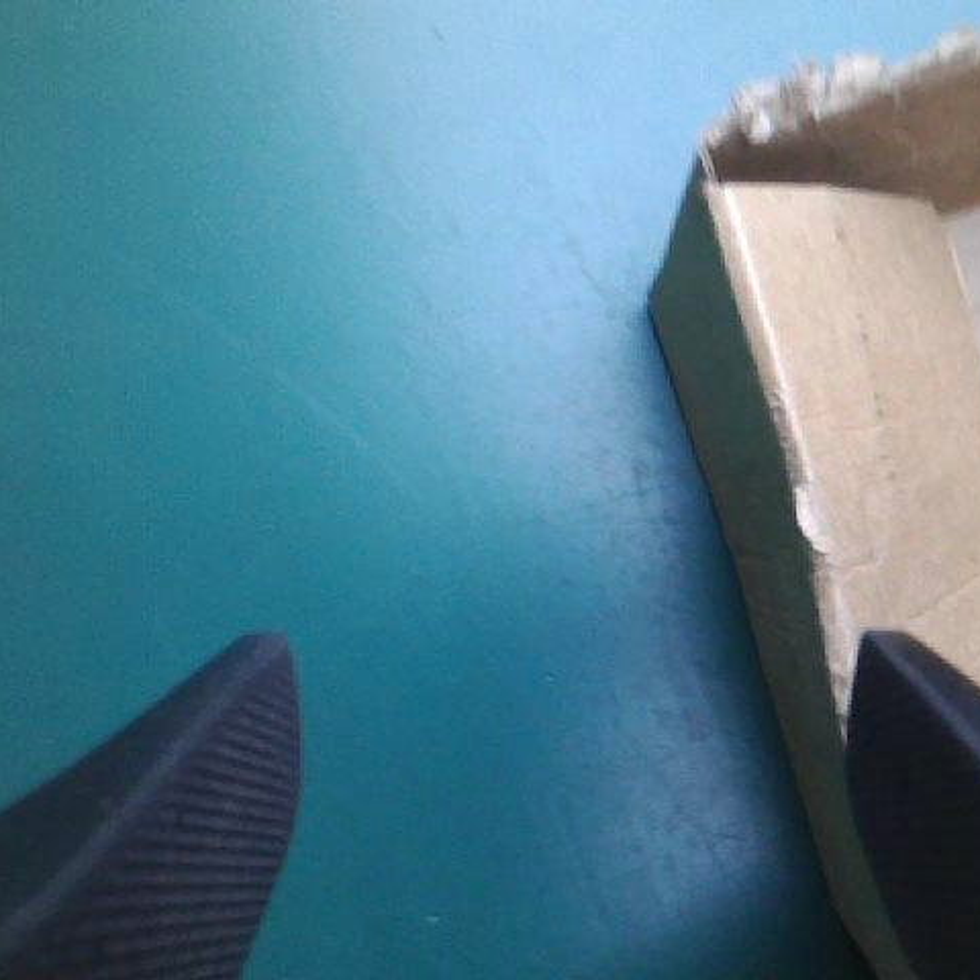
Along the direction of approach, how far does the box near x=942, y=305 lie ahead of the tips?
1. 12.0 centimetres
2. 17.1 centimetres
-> 2.
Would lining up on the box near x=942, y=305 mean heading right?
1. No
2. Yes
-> 2.
